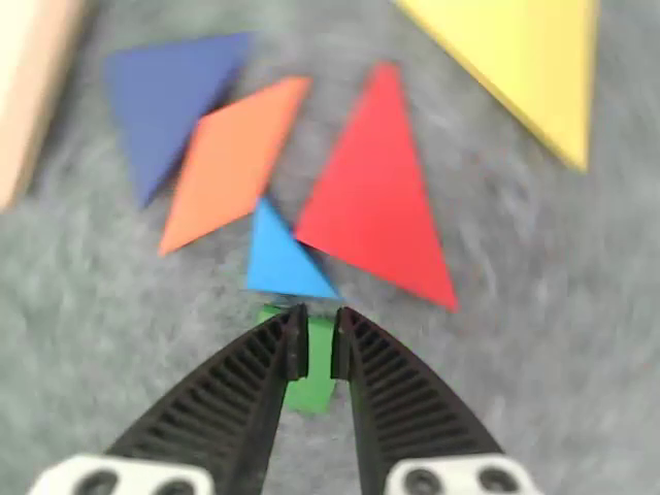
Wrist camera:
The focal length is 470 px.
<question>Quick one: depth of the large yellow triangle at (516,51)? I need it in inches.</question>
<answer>roughly 6.6 in</answer>
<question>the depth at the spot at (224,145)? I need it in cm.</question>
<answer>roughly 16.3 cm</answer>
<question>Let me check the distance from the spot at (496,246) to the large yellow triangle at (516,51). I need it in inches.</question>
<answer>roughly 2.8 in</answer>
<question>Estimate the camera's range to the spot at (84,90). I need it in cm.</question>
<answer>roughly 15.7 cm</answer>
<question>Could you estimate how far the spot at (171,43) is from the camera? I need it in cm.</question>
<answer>roughly 15.7 cm</answer>
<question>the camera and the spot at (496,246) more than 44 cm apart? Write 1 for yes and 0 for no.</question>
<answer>0</answer>
